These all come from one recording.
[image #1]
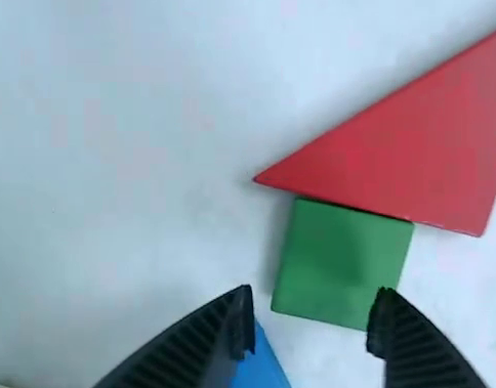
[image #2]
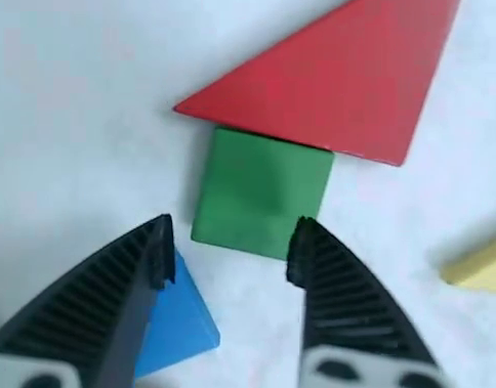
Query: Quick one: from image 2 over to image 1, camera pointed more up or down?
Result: up
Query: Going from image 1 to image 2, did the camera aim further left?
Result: no
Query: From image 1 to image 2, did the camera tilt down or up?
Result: down
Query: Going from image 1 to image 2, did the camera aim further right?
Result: yes
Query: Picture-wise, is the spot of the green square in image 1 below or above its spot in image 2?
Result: below
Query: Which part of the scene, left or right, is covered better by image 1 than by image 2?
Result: left
